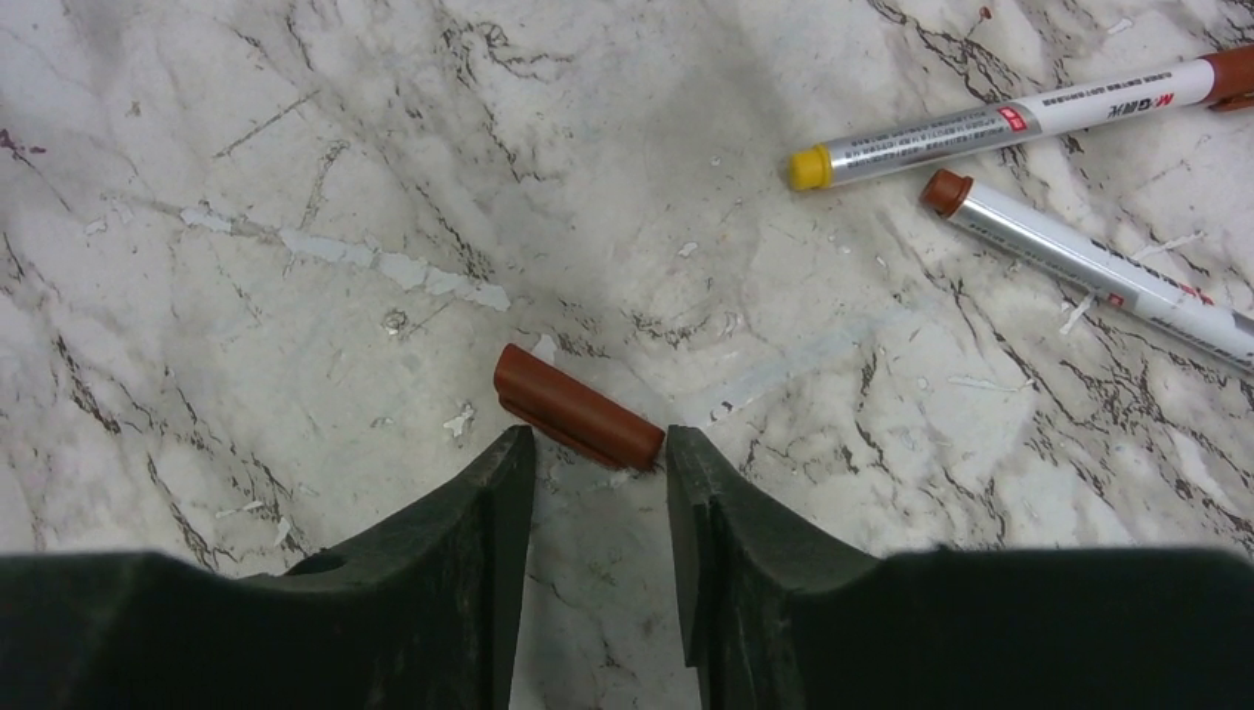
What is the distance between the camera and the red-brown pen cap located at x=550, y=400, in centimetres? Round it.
Around 14 centimetres.

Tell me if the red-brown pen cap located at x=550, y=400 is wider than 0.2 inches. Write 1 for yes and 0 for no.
1

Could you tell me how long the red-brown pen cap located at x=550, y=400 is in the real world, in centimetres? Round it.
Around 4 centimetres.

